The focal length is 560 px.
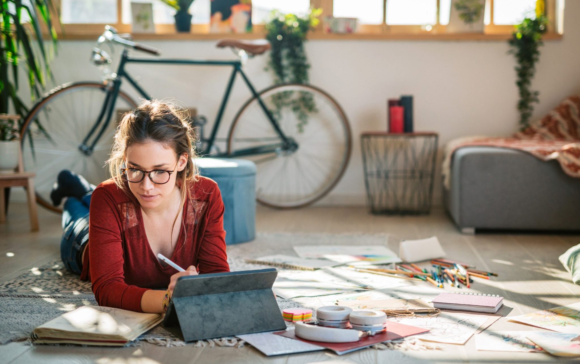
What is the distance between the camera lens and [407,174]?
368cm

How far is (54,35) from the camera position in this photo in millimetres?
3211

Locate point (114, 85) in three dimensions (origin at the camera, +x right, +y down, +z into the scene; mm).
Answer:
(-1006, -550, 3223)

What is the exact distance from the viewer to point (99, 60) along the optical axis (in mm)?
3039

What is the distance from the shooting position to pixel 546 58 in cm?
353

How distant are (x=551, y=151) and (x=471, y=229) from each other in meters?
0.52

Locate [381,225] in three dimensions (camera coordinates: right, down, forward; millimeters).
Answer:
(502, 237, 3082)

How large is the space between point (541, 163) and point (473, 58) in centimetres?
114

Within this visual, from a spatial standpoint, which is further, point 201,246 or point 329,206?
point 329,206

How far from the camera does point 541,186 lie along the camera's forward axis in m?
2.71

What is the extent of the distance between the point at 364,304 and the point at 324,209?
6.72 feet

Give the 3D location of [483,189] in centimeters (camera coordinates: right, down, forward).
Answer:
(95, 4, 276)

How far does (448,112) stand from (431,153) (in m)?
0.28

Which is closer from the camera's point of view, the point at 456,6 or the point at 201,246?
the point at 201,246

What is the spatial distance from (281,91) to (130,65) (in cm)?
105

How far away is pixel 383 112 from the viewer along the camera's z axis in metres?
3.71

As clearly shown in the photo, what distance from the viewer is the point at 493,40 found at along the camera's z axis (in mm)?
3562

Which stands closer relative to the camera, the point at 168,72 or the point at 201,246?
the point at 201,246

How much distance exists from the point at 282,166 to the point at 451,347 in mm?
2580

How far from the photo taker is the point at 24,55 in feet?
12.6

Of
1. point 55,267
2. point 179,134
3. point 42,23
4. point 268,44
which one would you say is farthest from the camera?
point 42,23

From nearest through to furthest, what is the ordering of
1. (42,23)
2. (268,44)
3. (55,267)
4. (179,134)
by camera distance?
(179,134), (55,267), (268,44), (42,23)

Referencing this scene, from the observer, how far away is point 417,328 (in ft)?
4.53
